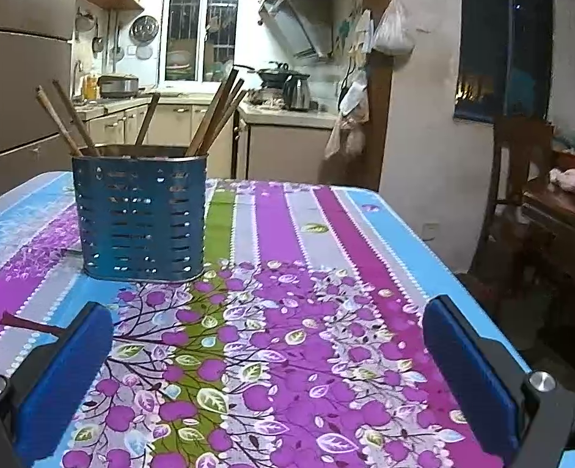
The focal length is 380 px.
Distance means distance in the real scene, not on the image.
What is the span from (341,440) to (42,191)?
690 millimetres

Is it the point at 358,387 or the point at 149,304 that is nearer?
the point at 358,387

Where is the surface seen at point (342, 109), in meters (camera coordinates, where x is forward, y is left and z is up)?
(1.630, -0.254, 0.560)

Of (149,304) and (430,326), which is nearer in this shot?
(430,326)

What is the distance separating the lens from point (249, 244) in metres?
0.52

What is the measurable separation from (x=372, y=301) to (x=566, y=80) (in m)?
2.23

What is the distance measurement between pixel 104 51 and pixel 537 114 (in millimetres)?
3506

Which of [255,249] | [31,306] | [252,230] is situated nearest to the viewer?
[31,306]

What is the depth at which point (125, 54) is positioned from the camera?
3031mm

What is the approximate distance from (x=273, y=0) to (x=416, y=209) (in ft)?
6.06

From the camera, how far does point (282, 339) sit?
33.8 centimetres

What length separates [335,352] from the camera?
0.33m

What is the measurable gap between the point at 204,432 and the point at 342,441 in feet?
0.31

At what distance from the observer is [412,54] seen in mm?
1438

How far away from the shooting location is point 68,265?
402 mm

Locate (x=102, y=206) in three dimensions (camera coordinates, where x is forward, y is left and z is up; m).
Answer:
(0.360, 0.194, 0.026)

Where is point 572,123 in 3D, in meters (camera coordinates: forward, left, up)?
(1.671, -1.698, 0.597)

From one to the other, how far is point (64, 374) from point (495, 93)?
212.1 centimetres

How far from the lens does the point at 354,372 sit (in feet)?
0.99

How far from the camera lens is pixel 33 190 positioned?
0.63m

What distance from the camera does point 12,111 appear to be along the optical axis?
832 mm

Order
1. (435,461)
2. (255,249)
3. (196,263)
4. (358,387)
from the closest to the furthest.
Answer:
(435,461) → (358,387) → (196,263) → (255,249)

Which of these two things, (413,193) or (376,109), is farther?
(413,193)
